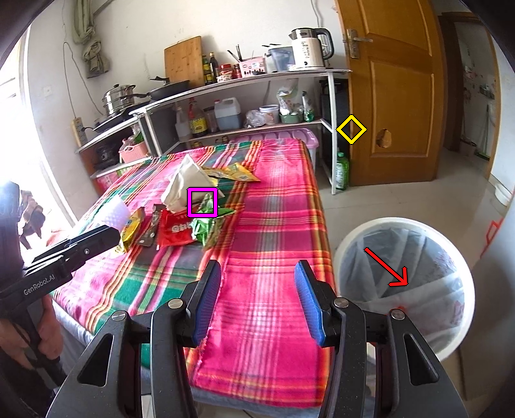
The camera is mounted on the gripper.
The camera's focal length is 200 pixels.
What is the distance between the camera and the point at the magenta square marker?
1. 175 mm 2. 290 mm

2.

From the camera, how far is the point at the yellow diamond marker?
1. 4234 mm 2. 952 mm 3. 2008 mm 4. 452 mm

2.

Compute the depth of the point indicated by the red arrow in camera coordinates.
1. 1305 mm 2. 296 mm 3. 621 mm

2.

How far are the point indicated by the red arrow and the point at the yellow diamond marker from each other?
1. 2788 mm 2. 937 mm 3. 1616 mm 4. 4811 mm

2.

